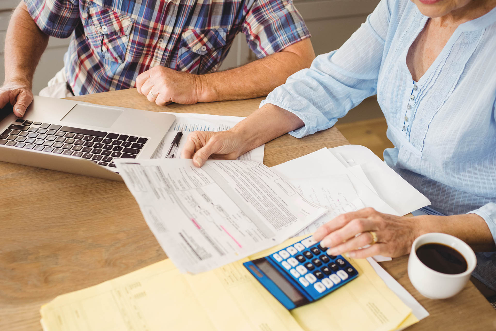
* **the printed document at (215, 208) depth value:** 27.9 inches
* **camera range to the white coffee cup at (437, 278):** 23.7 inches
* **the point at (39, 279) depth value:** 25.2 inches
* **distance between the white coffee cup at (437, 278) and the printed document at (215, 208):** 11.9 inches
